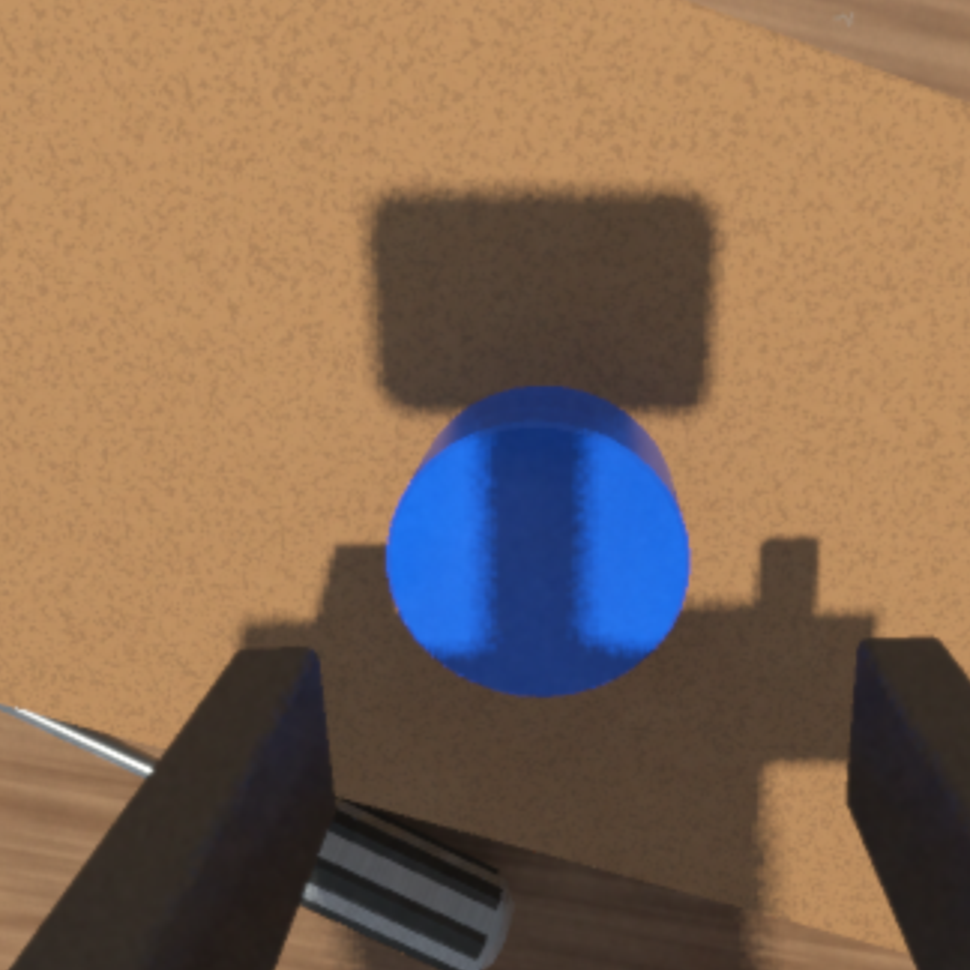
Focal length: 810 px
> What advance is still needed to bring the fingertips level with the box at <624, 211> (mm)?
45 mm forward.
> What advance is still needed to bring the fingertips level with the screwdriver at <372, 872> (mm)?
57 mm forward.
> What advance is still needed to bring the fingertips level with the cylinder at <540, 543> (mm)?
25 mm forward.
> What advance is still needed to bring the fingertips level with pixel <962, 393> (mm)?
45 mm forward.
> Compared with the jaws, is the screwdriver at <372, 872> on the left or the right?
For the screwdriver at <372, 872>, it's left.
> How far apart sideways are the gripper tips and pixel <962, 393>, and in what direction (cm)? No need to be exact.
Maybe 6 cm right.
